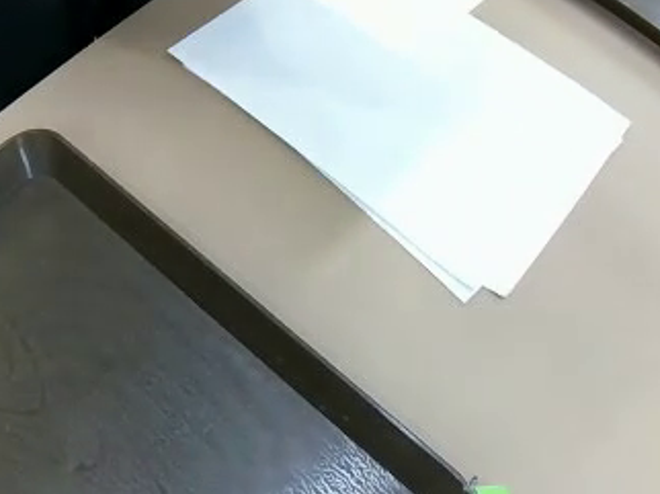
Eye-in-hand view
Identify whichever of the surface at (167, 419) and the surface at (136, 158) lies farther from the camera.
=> surface at (136, 158)
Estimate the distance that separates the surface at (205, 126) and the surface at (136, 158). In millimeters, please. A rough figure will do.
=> 57
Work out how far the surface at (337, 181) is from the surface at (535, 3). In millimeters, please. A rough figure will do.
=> 283
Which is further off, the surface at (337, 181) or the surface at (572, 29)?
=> surface at (572, 29)
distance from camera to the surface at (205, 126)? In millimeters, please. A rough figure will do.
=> 529
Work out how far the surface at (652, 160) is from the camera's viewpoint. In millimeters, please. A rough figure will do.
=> 564
